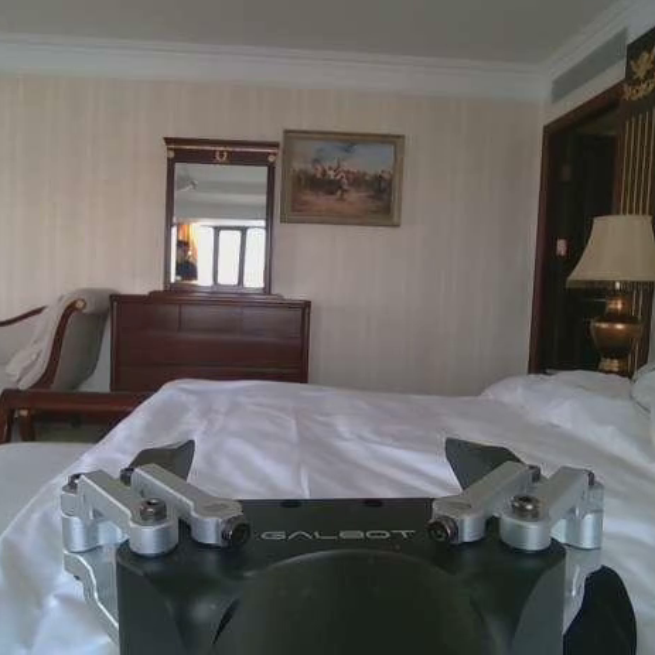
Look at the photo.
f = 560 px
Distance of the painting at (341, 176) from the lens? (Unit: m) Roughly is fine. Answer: ~3.69 meters.
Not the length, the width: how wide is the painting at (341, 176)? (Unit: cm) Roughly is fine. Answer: ~79 centimeters.
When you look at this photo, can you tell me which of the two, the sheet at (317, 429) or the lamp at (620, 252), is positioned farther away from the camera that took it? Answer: The lamp.
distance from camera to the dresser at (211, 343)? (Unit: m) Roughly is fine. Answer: ~3.24 meters.
